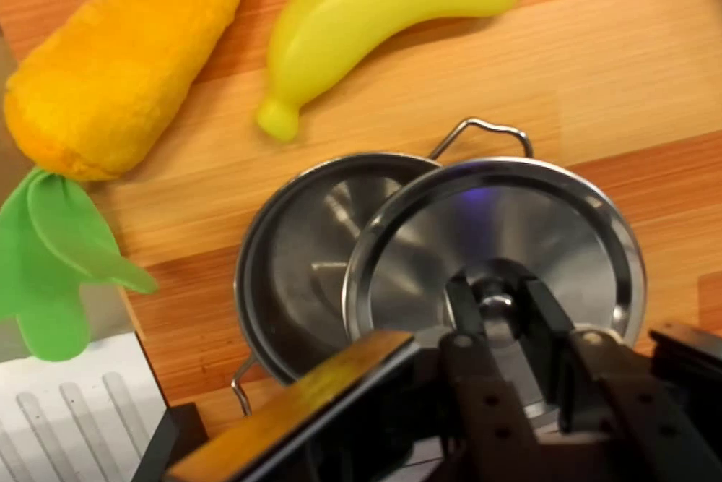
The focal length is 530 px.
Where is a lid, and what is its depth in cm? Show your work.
Location: (502, 215)
Edge pixels: (353, 251), (640, 251)
Span in the image = 640 − 353 = 287 px
Physical span ≈ 9.4 cm
Depth = focal length × physical span / span in the image = 530 × 9.4 / 287 = 17.4 cm
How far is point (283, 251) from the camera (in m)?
0.20
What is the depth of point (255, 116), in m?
0.19
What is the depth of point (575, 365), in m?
0.12
